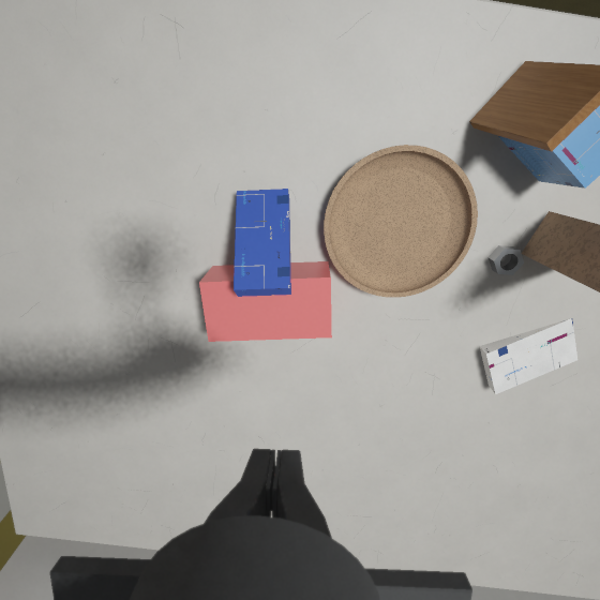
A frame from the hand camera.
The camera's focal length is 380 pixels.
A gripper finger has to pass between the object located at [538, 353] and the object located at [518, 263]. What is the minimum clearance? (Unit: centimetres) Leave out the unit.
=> 7.7
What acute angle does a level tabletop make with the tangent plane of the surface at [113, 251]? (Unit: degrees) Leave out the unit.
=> 0
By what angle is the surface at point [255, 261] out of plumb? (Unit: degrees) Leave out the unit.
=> 50
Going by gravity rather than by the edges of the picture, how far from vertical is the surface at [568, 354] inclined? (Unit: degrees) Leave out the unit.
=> 80
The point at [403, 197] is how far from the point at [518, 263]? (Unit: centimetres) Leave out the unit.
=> 13.0
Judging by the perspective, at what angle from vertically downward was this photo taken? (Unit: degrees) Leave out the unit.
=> 22
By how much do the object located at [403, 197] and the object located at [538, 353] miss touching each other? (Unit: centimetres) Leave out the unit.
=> 10.0
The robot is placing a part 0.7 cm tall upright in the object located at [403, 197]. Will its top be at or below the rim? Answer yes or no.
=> Yes.
